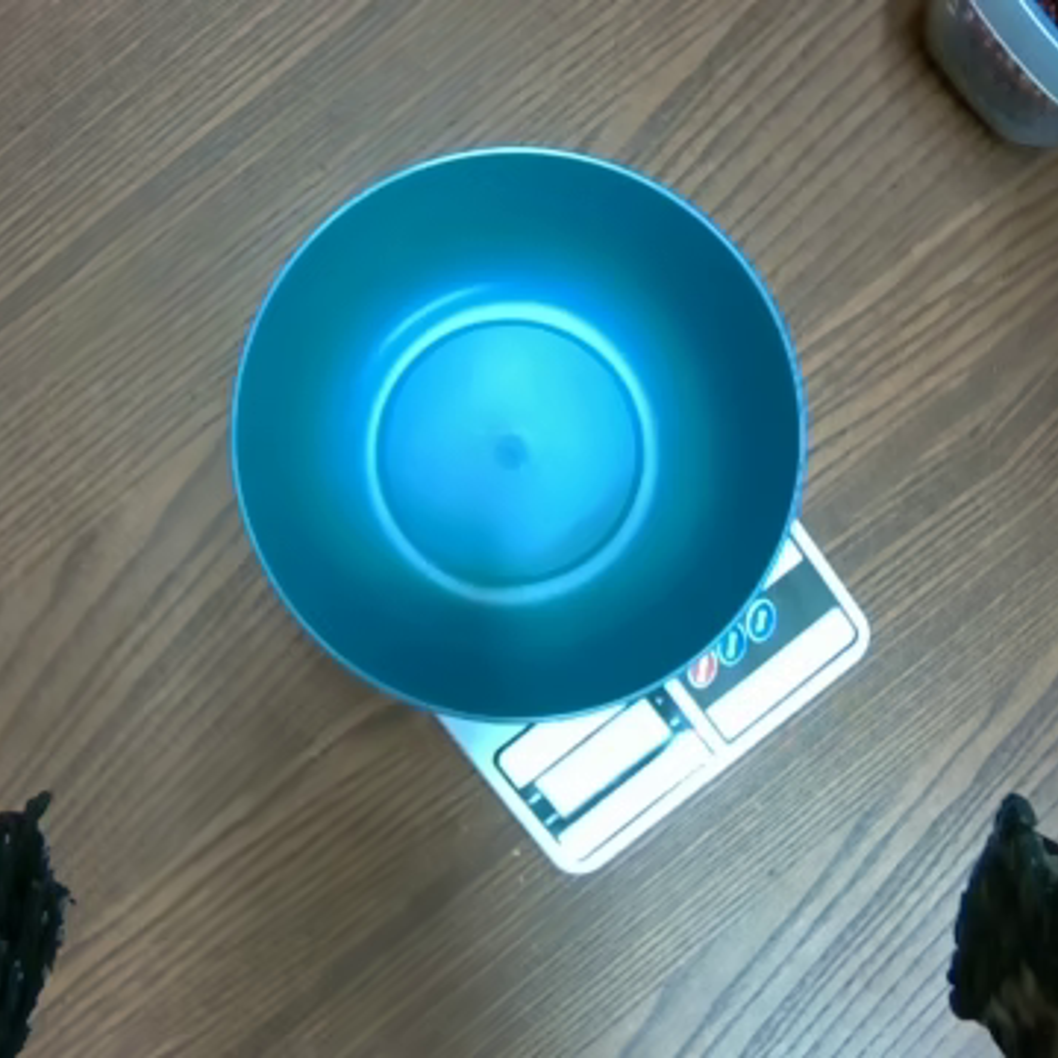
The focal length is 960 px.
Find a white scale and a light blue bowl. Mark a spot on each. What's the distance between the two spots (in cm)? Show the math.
White scale: pixel (595, 774), depth ≈ 36.2 cm
Light blue bowl: pixel (524, 439), depth ≈ 34.3 cm
Gap across the image ≈ 12.8 cm
Depth gap = 36.2 - 34.3 = 1.9 cm
Straight-line distance = √(gap across the image² + depth gap²) = √(12.8² + 1.9²) = 12.9 cm
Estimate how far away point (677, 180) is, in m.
0.38
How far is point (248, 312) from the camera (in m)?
0.37
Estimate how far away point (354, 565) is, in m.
0.32
